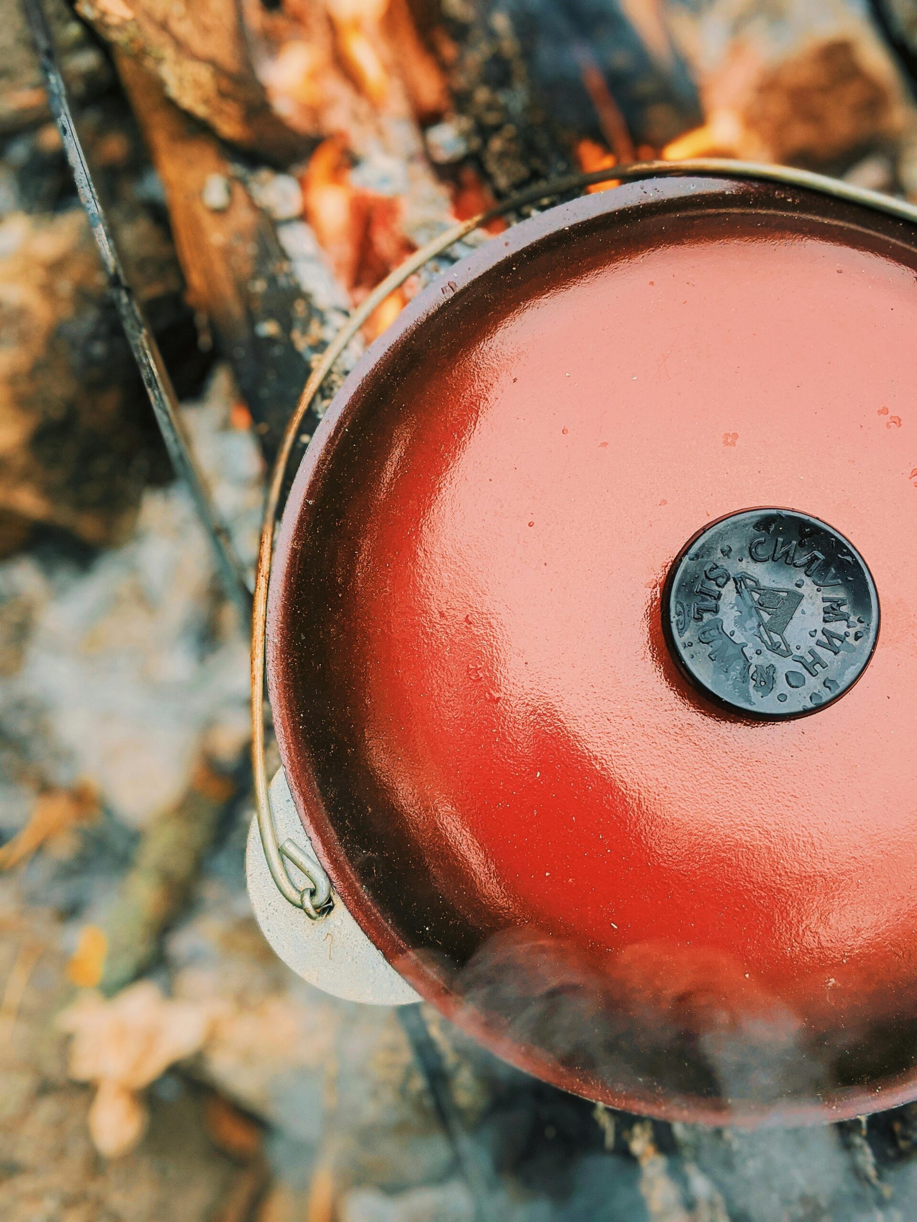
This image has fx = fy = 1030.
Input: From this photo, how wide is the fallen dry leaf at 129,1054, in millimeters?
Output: 57 millimetres.
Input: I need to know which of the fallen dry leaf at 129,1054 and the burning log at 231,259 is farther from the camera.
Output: The fallen dry leaf.
